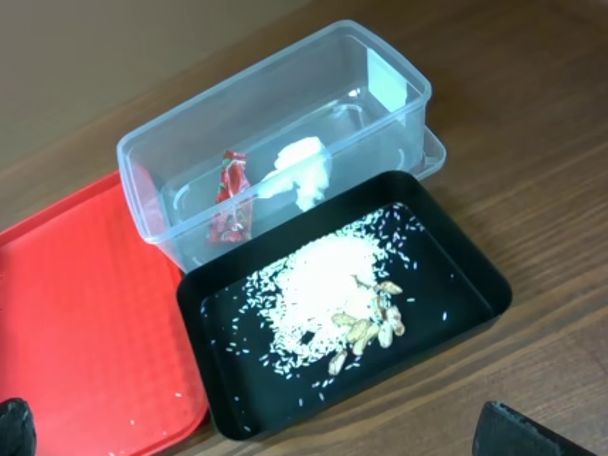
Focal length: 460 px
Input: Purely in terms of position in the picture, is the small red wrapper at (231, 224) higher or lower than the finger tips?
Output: Higher
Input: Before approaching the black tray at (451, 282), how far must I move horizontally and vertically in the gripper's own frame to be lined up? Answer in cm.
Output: Right: 18.0 cm, down: 12.9 cm
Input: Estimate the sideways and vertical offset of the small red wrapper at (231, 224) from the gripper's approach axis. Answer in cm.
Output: Left: 2.4 cm, down: 9.3 cm
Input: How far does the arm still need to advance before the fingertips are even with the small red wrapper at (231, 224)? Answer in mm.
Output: Approx. 357 mm
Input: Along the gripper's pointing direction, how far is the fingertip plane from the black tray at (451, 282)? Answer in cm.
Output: Approx. 30.2 cm
